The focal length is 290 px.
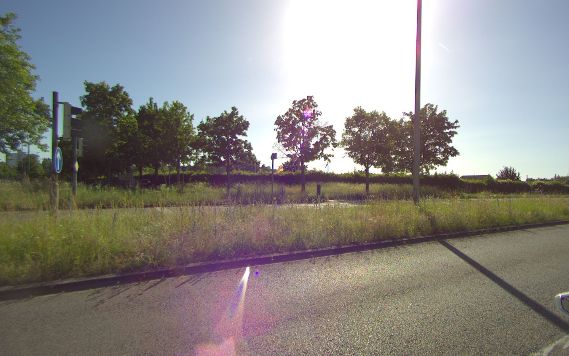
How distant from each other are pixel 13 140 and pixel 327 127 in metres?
27.6

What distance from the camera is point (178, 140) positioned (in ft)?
113

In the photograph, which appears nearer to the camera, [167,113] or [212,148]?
[212,148]

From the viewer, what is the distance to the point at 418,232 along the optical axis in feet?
26.1

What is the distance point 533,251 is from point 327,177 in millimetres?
42742

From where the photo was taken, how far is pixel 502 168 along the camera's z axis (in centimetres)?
6171

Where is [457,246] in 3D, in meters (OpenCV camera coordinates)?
(3.91, 1.46, 6.67)

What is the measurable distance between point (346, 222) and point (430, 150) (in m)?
37.6

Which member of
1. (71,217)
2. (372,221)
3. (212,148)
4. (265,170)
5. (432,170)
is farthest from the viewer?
(432,170)

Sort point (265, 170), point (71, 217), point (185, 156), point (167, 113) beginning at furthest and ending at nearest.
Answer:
1. point (265, 170)
2. point (185, 156)
3. point (167, 113)
4. point (71, 217)

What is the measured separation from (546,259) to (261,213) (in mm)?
5979

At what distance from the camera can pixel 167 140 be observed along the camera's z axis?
4083cm

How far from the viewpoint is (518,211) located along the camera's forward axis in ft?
37.1

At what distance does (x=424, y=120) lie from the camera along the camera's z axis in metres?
39.5

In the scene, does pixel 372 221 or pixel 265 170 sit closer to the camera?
pixel 372 221

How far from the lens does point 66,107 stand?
7028 mm

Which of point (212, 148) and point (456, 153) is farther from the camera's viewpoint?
point (456, 153)

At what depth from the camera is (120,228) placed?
5551mm

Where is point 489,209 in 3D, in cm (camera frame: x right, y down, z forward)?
(713, 98, 1027)

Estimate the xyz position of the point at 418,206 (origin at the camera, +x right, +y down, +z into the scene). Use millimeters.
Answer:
(4462, 858, 9845)

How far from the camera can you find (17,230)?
471 centimetres

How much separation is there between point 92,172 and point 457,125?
168 feet

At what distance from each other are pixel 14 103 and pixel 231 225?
23.9 metres
